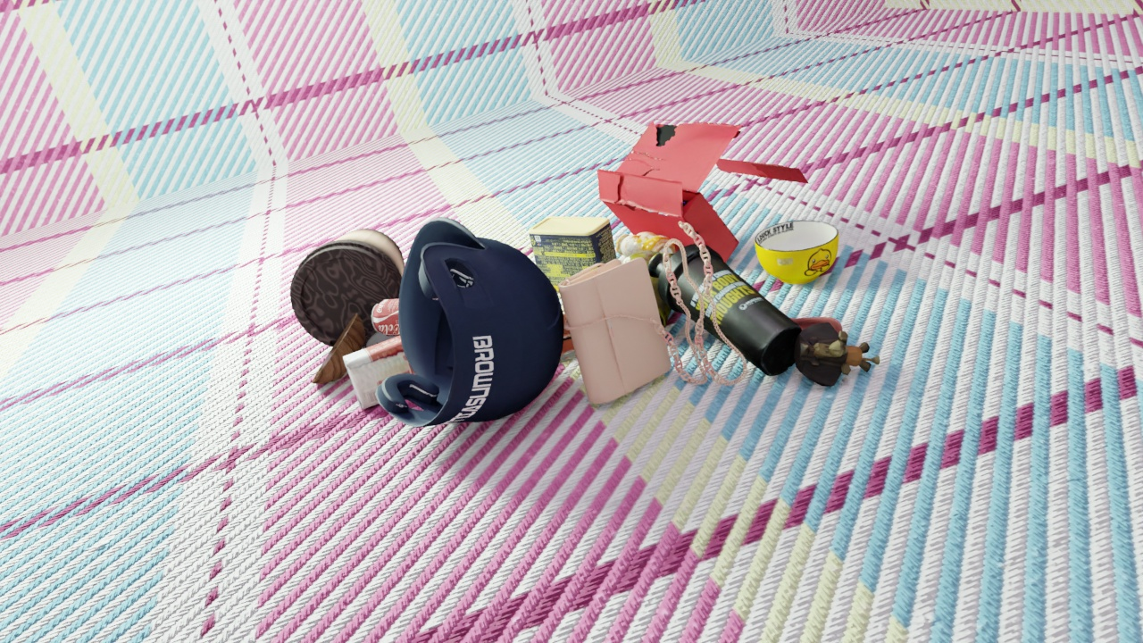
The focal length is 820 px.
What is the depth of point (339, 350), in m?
1.181
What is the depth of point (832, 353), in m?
0.907
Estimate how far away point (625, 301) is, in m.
0.889
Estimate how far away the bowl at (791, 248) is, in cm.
119.1
